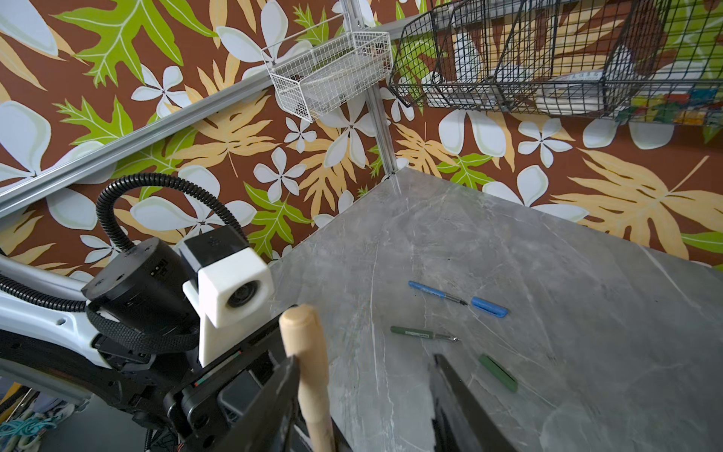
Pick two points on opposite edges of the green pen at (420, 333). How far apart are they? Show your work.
Real size ≈ 12.1 cm
Edges: (390, 329), (459, 339)
Size in the image = √((459 - 390)² + (339 - 329)²) = 70 px
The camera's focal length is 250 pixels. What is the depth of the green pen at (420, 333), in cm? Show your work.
Distance = focal length × real size / size in the image = 250 × 12.1 / 70 = 43.2 cm
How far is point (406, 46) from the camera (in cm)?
60.4
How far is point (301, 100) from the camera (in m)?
0.563
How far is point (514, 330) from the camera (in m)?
0.421
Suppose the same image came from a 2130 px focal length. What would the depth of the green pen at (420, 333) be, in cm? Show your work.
Distance = focal length × real size / size in the image = 2130 × 12.1 / 70 = 368.2 cm
